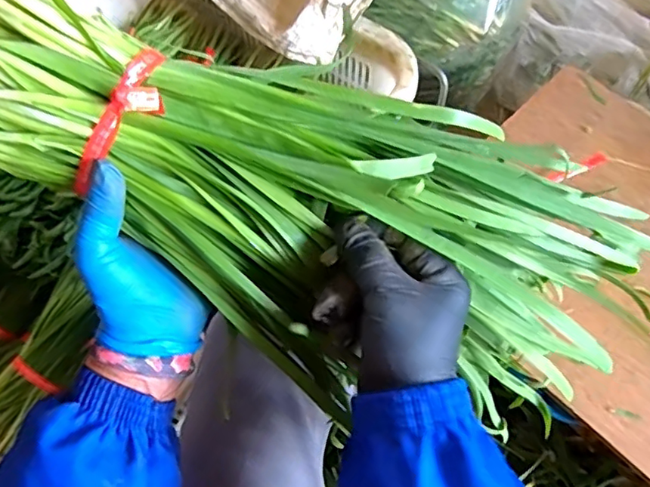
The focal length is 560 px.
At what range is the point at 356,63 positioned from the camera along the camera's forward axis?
72.1 cm

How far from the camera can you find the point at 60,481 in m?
0.305

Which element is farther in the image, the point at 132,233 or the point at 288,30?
the point at 288,30

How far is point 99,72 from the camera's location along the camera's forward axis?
0.305m

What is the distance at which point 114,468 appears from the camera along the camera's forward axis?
0.319m

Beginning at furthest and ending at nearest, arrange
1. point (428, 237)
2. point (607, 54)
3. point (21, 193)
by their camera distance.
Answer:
1. point (607, 54)
2. point (21, 193)
3. point (428, 237)

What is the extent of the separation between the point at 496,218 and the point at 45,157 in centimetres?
26.6

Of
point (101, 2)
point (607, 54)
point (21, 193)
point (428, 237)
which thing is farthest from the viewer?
point (607, 54)

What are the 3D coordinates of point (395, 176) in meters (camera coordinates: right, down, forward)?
(0.040, -0.037, 0.324)

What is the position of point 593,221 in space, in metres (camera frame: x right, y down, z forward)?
(0.176, -0.013, 0.373)

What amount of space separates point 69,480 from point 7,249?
0.456 m

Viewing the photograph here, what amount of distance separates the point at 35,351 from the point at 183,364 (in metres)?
0.377

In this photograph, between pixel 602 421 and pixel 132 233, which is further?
pixel 602 421

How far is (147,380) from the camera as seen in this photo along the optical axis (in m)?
0.342

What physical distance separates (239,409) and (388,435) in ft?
0.609

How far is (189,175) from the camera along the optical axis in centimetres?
32.4

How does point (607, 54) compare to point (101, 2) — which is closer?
point (101, 2)

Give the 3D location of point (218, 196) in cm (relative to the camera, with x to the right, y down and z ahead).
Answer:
(-6.2, -2.6, 32.9)

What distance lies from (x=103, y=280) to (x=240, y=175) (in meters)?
0.102

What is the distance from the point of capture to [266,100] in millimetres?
325

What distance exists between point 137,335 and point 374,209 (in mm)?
161

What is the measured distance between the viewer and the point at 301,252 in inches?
13.34

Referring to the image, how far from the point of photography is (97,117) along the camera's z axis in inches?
12.11
